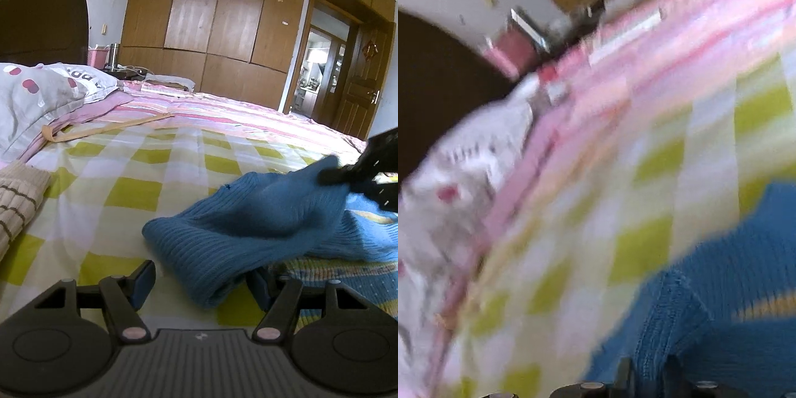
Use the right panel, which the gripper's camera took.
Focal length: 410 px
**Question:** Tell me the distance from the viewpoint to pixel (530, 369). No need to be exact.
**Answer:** ~31 cm

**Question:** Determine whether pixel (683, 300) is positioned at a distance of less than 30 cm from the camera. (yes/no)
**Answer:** yes

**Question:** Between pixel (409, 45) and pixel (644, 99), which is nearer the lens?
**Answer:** pixel (644, 99)

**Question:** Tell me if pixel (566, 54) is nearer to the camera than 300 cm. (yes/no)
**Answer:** yes

